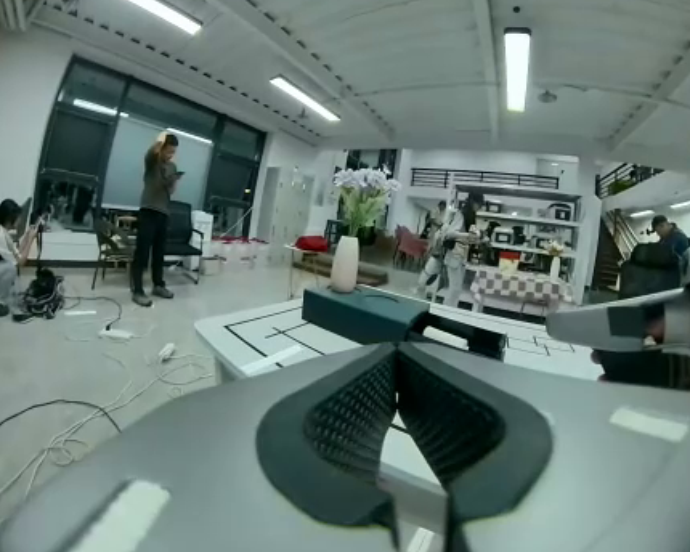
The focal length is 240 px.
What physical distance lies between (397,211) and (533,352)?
17.124 ft

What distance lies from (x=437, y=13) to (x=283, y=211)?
12.609 feet

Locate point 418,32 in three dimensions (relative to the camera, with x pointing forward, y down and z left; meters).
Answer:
(1.467, -2.230, -0.566)

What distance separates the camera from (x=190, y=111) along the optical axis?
3149 mm

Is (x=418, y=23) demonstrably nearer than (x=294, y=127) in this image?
Yes

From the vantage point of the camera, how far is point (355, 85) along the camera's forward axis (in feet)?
8.727

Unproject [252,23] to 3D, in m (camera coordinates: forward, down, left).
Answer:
(1.520, -2.269, 1.031)

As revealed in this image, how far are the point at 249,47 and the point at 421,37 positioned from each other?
203.8cm

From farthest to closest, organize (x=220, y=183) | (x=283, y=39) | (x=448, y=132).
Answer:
(x=220, y=183) > (x=448, y=132) > (x=283, y=39)

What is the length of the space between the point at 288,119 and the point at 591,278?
7.180 metres

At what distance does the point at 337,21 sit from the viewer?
1.537m

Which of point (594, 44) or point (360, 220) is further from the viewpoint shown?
point (594, 44)

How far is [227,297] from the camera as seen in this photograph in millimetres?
2825

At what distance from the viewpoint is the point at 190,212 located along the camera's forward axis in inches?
118.91

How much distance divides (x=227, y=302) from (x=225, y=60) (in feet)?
10.125

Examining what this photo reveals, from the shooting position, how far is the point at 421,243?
5065 mm

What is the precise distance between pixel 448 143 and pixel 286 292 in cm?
360.6

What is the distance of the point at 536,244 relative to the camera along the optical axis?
273.1 cm

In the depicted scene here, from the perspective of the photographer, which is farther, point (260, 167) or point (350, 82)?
point (260, 167)

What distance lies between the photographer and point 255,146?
4248 millimetres

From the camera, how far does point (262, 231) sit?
447.3 centimetres

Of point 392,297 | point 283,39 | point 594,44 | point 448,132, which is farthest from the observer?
point 448,132

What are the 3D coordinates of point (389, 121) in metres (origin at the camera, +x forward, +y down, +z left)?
(3.582, -2.672, -0.680)
